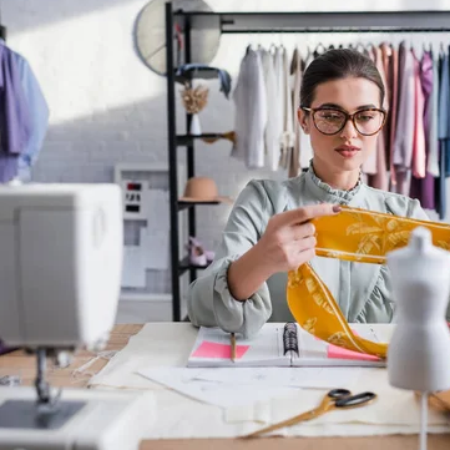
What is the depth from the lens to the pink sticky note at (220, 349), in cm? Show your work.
Edge pixels: (194, 349), (247, 351)
Actual size across the line of sight: about 11.2 cm
Apparent size = sqrt((247 - 194)^2 + (351 - 349)^2) = 53 px
Focal length: about 620 px
Distance = focal length * actual size / apparent size = 620 * 11.2 / 53 = 131.0 cm
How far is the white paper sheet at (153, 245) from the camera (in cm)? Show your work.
Edge pixels: (150, 226), (150, 269)
Actual size across the line of sight: about 31.4 cm
Apparent size = 269 - 226 = 43 px
Distance = focal length * actual size / apparent size = 620 * 31.4 / 43 = 452.7 cm
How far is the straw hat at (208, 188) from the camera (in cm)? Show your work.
Edge pixels: (179, 199), (230, 199)
Actual size across the line of sight: about 32.4 cm
Apparent size = 230 - 179 = 51 px
Distance = focal length * actual size / apparent size = 620 * 32.4 / 51 = 393.9 cm
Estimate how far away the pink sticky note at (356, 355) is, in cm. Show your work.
Edge pixels: (327, 346), (380, 360)
Actual size across the line of sight: about 11.5 cm
Apparent size = sqrt((380 - 327)^2 + (360 - 346)^2) = 55 px
Distance = focal length * actual size / apparent size = 620 * 11.5 / 55 = 129.6 cm
